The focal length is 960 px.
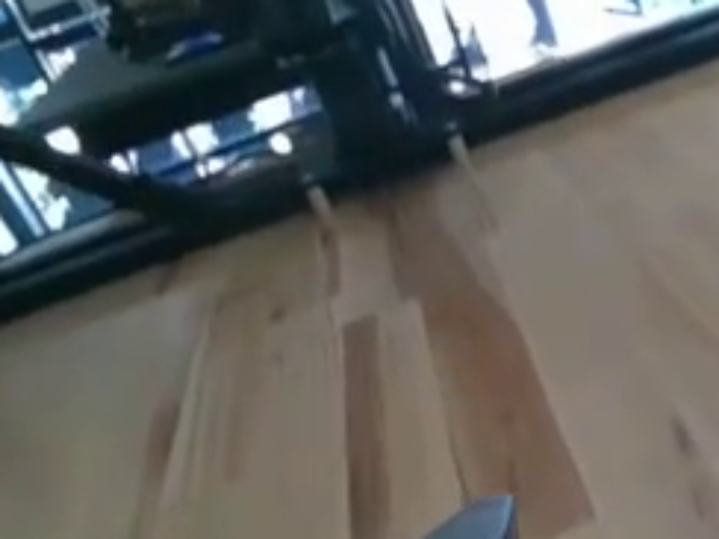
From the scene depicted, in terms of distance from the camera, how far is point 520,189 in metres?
0.619

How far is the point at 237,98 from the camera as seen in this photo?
110.4 centimetres

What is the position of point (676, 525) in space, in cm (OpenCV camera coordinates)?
(10.2, 8.4, 29.4)

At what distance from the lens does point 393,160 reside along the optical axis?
735 millimetres

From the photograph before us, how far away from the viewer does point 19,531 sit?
1.564ft

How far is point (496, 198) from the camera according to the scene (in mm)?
618

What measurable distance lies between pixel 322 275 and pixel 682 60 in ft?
1.085

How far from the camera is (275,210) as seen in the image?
0.752m

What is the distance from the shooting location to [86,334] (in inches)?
26.85

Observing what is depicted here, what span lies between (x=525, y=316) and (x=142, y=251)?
0.380 meters

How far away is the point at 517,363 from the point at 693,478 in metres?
0.129

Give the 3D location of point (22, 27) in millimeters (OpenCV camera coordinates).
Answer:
(-990, -727, 3366)

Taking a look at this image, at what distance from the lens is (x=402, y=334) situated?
19.65 inches

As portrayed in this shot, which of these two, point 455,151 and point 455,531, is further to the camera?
point 455,151

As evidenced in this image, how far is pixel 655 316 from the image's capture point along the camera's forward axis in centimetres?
41.5

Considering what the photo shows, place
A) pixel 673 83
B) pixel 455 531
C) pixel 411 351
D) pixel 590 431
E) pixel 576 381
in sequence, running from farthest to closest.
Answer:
1. pixel 673 83
2. pixel 411 351
3. pixel 576 381
4. pixel 590 431
5. pixel 455 531

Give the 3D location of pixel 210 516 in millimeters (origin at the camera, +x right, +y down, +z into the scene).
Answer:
(-60, 104, 419)

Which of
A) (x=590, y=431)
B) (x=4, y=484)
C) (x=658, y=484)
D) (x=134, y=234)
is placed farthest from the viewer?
(x=134, y=234)

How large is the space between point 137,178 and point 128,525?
351 mm

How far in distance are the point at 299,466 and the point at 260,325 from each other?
6.63 inches

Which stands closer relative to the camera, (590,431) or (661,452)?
(661,452)

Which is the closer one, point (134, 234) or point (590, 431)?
point (590, 431)

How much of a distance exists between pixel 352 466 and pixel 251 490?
0.047 meters
